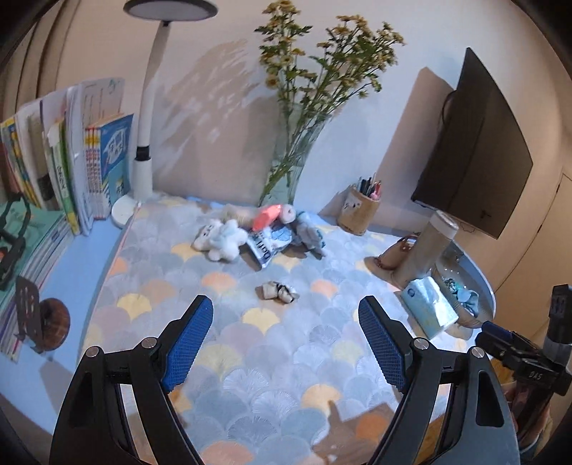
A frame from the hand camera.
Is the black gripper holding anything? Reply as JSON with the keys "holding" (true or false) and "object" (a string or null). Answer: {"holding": false, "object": null}
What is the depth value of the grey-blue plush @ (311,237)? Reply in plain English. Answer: Approximately 409 millimetres.
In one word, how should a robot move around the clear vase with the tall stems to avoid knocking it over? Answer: Carefully
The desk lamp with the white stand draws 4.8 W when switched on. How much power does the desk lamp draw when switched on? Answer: 4.8 W
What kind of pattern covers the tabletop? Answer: Overlapping scallops, like fish scales
